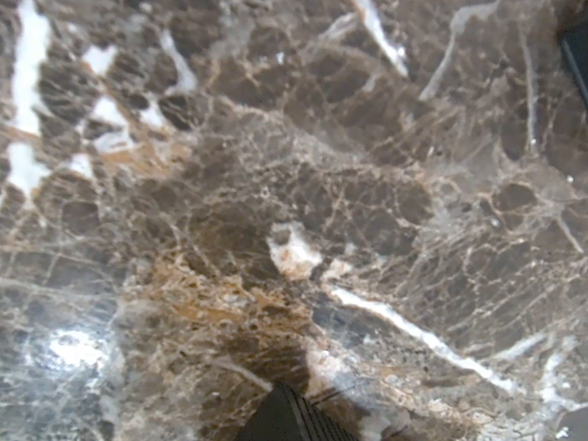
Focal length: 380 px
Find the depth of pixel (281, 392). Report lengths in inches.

Estimated at 4.2 inches.

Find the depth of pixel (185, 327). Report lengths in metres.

Its depth is about 0.102 metres.

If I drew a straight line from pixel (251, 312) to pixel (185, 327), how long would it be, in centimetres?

That's roughly 1.9 centimetres.

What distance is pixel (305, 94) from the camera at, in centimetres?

Close to 10.4 centimetres.

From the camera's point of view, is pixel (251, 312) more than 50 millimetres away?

Yes.

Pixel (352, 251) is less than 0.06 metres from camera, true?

No.

